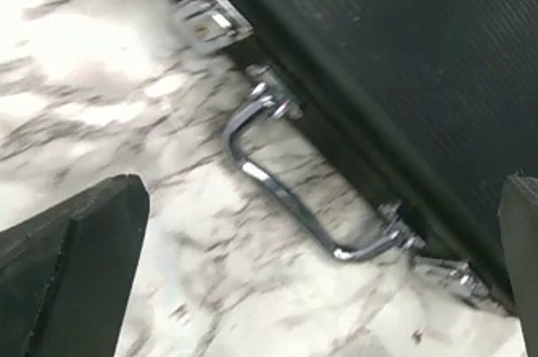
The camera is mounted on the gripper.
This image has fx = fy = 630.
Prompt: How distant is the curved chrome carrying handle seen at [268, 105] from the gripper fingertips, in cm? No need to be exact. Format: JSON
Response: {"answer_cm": 16}

